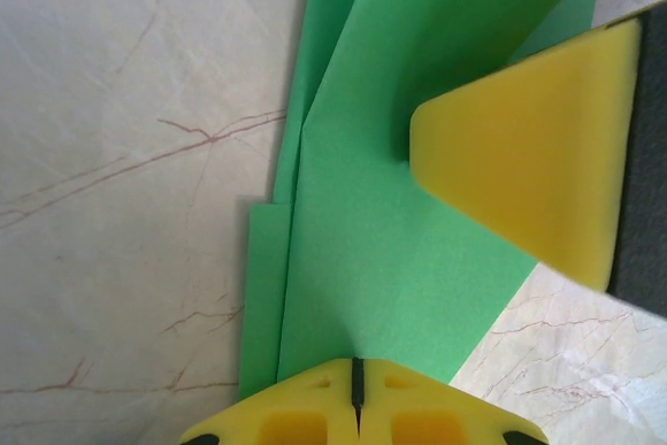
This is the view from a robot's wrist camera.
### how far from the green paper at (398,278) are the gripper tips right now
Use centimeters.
Approx. 2 cm.

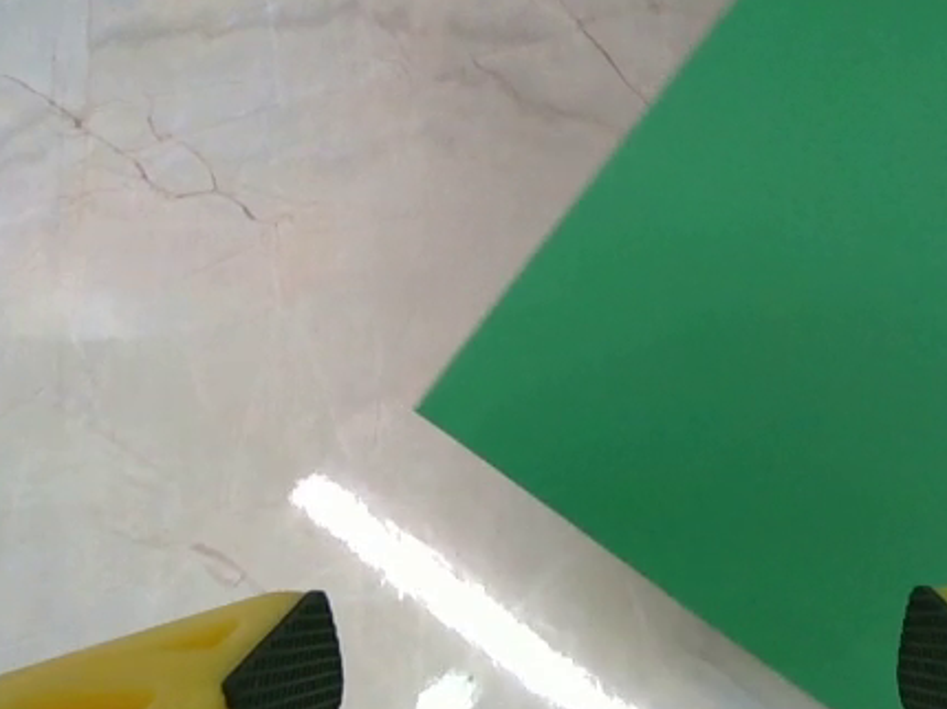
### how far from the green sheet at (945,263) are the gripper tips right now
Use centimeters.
Approx. 7 cm.

